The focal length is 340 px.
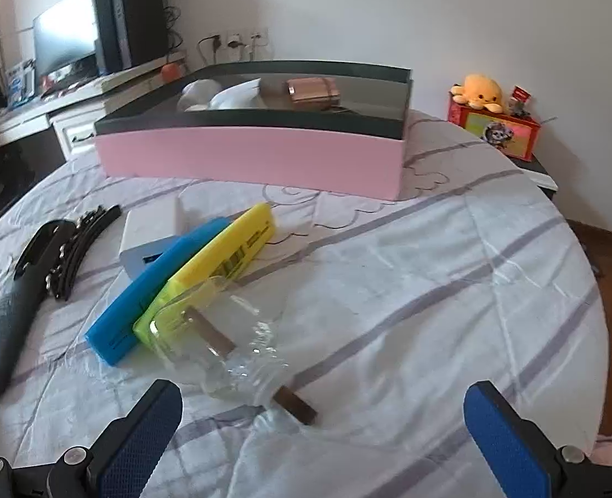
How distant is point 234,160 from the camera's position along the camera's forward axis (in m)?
0.248

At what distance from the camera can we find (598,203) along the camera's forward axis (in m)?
1.219

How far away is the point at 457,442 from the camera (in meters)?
0.101

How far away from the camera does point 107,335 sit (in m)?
0.128

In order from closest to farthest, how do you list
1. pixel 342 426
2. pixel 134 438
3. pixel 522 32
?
1. pixel 134 438
2. pixel 342 426
3. pixel 522 32

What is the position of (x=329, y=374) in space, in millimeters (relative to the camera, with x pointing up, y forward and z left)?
(-50, 129, -9)

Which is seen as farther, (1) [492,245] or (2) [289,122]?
(2) [289,122]

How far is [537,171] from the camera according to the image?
3.244ft

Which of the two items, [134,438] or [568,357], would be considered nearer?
[134,438]

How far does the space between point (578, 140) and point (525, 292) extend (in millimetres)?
1516

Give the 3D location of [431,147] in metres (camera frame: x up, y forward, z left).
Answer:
(0.101, 0.302, -0.119)

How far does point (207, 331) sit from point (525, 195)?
0.862 ft

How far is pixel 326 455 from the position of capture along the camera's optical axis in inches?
4.04

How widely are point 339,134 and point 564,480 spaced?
0.213 metres

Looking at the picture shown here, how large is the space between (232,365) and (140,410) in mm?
49

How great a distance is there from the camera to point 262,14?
1.098 meters

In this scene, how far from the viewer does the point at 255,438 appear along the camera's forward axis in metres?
0.109

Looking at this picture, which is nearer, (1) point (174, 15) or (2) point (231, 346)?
(2) point (231, 346)

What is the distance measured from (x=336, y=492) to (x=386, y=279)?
0.351ft

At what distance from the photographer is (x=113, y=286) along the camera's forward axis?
0.175 m

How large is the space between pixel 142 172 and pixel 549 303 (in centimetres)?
32.9

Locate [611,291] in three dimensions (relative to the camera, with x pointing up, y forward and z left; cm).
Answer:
(-14.1, 105.2, -137.7)

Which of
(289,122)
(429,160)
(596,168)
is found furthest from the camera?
(596,168)
